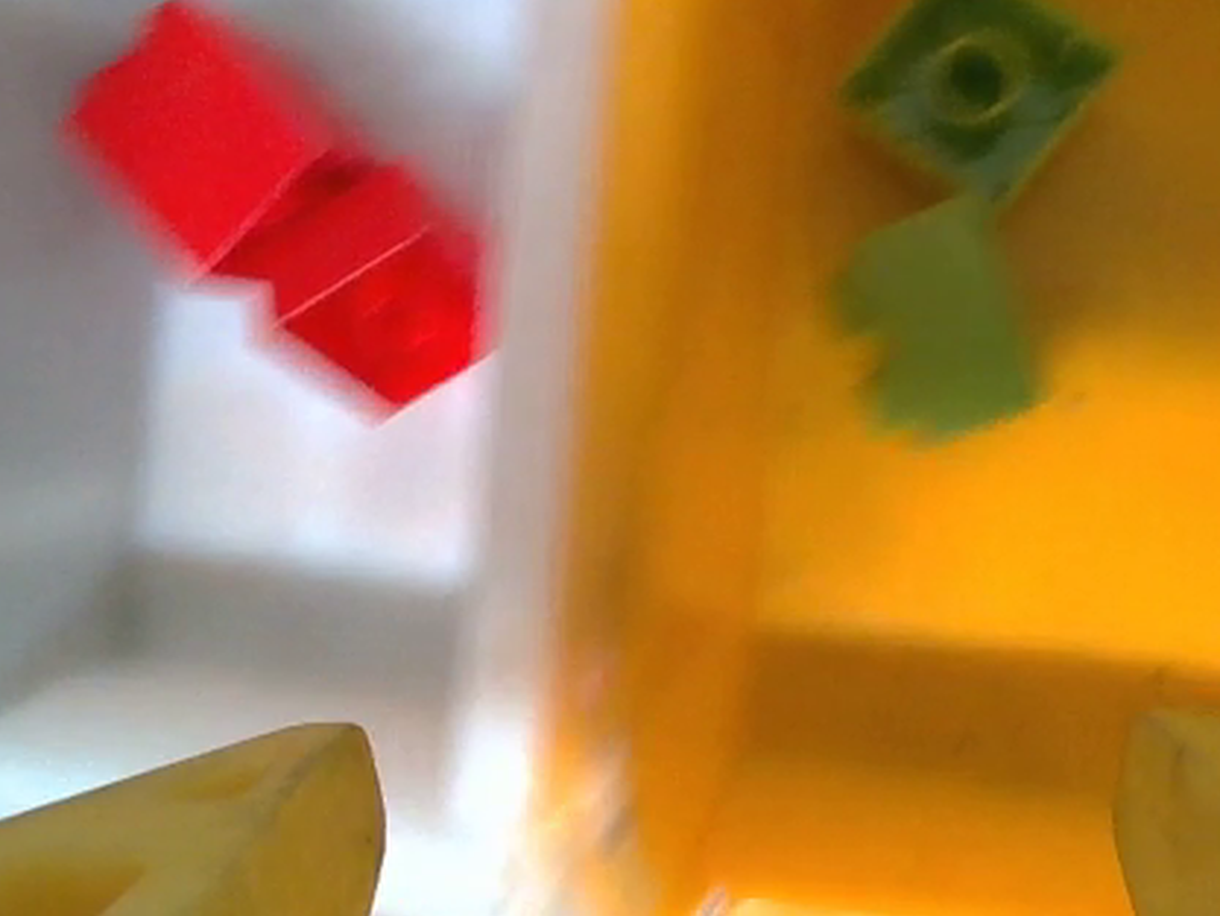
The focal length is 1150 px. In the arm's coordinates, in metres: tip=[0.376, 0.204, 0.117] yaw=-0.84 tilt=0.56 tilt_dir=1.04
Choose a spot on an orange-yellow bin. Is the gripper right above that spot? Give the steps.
Orange-yellow bin: at (1107, 516)
Where the gripper would land: (856, 603)
Gap right in the picture: about 0.041 m
Gap up in the picture: about 0.014 m
Picture right, in the arm's axes = (cos(yaw), sin(yaw)) = (cos(-0.84), sin(-0.84)) = (0.667, -0.745)
Picture up, in the arm's axes = (-sin(yaw), cos(yaw)) = (0.745, 0.667)
Move = gap right * picture right + gap up * picture up = 0.041 * (0.667, -0.745) + 0.014 * (0.745, 0.667) = (0.038, -0.021) m
Target = tip + move = (0.376, 0.204) + (0.038, -0.021) = (0.414, 0.183) m
Length of the move = sqrt(0.038^2 + (-0.021)^2) = 0.043 m
Lined up (within 0.02 m)? 0.043 >= 0.02, so no
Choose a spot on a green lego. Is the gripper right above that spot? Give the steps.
Green lego: at (975, 71)
Where the gripper would land: (856, 603)
Gap right in the picture: about 0.022 m
Gap up in the picture: about 0.083 m
Picture right, in the arm's axes = (cos(yaw), sin(yaw)) = (cos(-0.84), sin(-0.84)) = (0.667, -0.745)
Picture up, in the arm's axes = (-sin(yaw), cos(yaw)) = (0.745, 0.667)
Move = gap right * picture right + gap up * picture up = 0.022 * (0.667, -0.745) + 0.083 * (0.745, 0.667) = (0.077, 0.039) m
Target = tip + move = (0.376, 0.204) + (0.077, 0.039) = (0.453, 0.243) m
Length of the move = sqrt(0.077^2 + 0.039^2) = 0.086 m
Lined up (within 0.02 m)? 0.086 >= 0.02, so no
